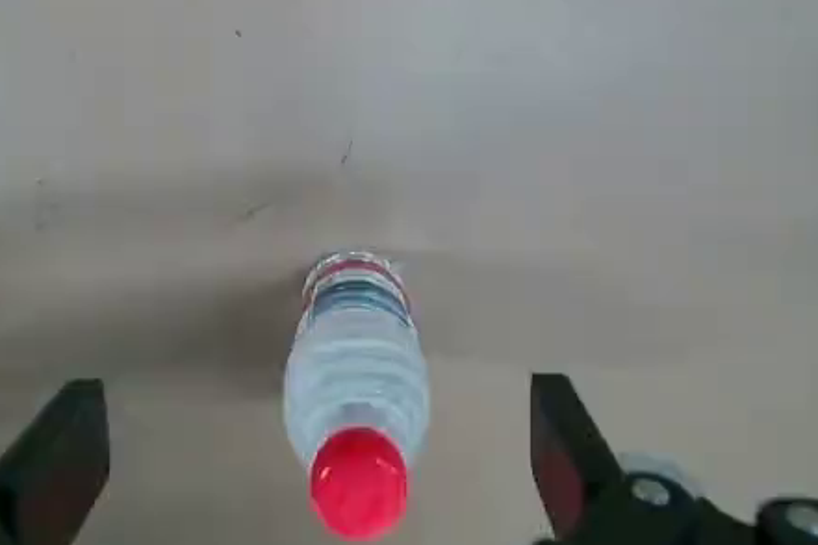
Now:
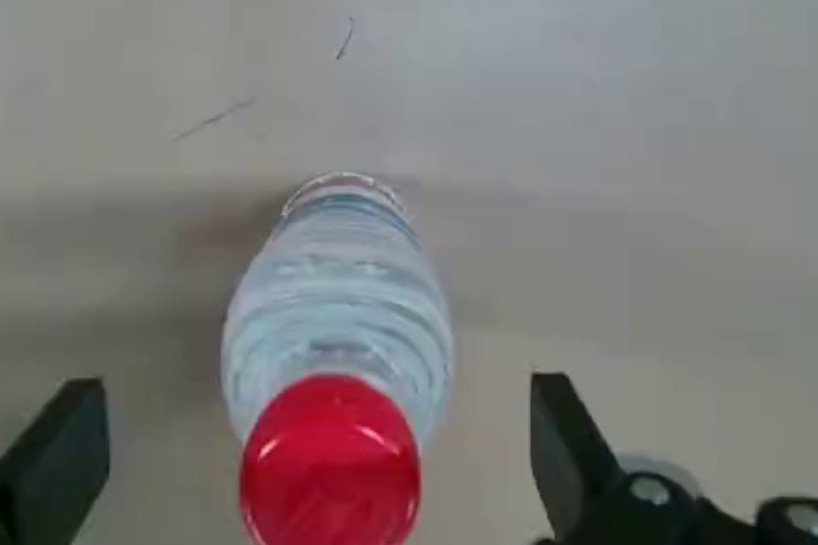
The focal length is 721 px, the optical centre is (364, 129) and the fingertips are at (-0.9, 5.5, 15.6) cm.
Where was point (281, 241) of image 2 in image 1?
[316, 330]
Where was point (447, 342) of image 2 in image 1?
[429, 394]
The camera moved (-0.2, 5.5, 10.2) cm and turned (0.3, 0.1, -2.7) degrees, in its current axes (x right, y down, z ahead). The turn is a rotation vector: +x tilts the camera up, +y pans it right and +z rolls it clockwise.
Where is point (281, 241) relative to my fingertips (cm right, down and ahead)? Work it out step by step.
Match in image 1: (316, 330)
Lens distortion: small
Without the rotation = (316, 330) rotated by (-0.3, -0.1, 2.7) degrees = (305, 332)
Parallax in y = 332 - 241 = 91 px
Pixels from centre = 332 - 129 = 203 px
Depth = (focal length * move down - pixels from centre * move ahead) / parallax = (721 * 5.5 - 203 * 10.2) / 91 = (3965.5 - 2070.6) / 91 = 1894.9 / 91 = 20.8 cm
Right of the camera = (x - centre x) * depth / focal length = (281 - 364) * 20.8 / 721 = -2.4 cm
Down from the camera = (y - centre y) * depth / focal length = (241 - 129) * 20.8 / 721 = 3.2 cm
Offset = (right, down, depth) - fingertips = (-2.4, 3.2, 20.8) - (-0.9, 5.5, 15.6) = (-1.5, -2.3, 5.2) cm
Between the fingers? no
